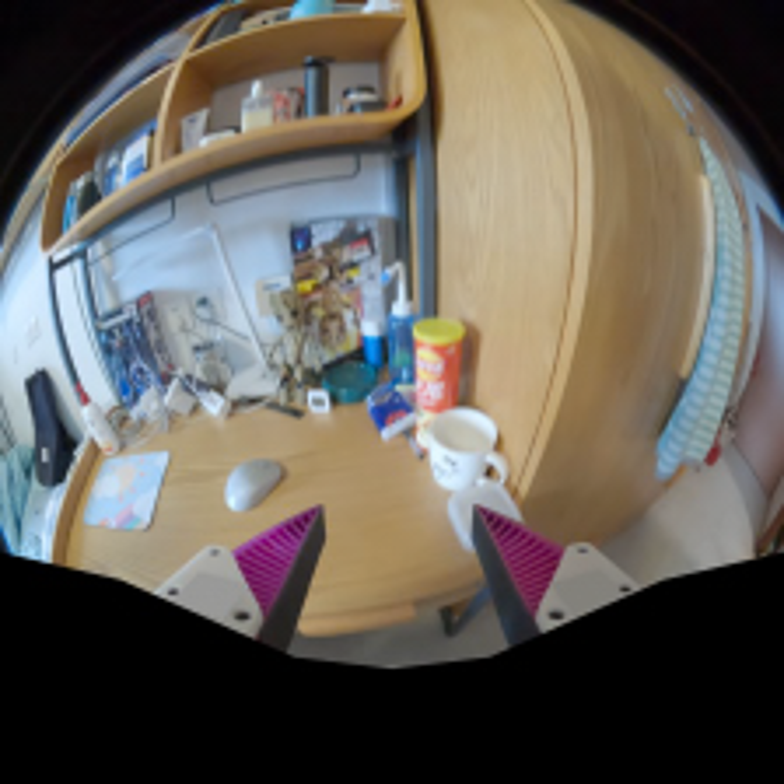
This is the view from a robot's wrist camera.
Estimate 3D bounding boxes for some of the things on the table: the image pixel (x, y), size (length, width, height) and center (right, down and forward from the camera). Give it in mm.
- gray computer mouse: [250, 484], [107, 56, 37], [-224, 150, 440] mm

